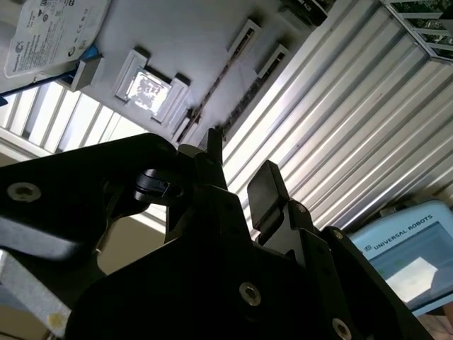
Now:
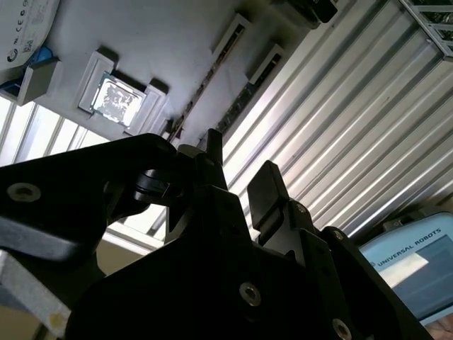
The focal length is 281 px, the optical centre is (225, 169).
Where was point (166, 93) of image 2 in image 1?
[188, 85]
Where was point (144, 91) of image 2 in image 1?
[169, 83]
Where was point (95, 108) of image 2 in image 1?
[129, 96]
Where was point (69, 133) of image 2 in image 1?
[105, 118]
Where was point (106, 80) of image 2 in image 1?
[139, 73]
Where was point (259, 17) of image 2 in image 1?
[267, 22]
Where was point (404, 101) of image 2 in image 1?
[396, 97]
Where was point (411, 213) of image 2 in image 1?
[406, 201]
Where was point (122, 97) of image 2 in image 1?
[152, 87]
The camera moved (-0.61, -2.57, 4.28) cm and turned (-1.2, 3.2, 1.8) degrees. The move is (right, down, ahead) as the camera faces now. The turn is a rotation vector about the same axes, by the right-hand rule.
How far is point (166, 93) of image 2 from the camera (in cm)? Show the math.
Same point in image 1: (188, 85)
Lens distortion: small
Without the rotation = (188, 85) rotated by (1.2, -3.2, -1.8) degrees = (169, 79)
Parallax in y = 79 - 93 = -14 px
Pixels from centre = 79 - 169 = -90 px
Depth = (focal length × move down - pixels from centre × move ahead) / parallax = (281 × (-2.57) - (-90) × 4.28) / (-14) = (-722.17 - (-385.2)) / (-14) = -336.97 / (-14) = 24.1 cm
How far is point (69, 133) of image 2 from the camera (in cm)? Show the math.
Same point in image 1: (105, 118)
Lens distortion: small
Without the rotation = (105, 118) rotated by (1.2, -3.2, -1.8) degrees = (84, 115)
Parallax in y = 115 - 133 = -18 px
Pixels from centre = 115 - 169 = -54 px
Depth = (focal length × move down - pixels from centre × move ahead) / parallax = (281 × (-2.57) - (-54) × 4.28) / (-18) = (-722.17 - (-231.12)) / (-18) = -491.05 / (-18) = 27.3 cm
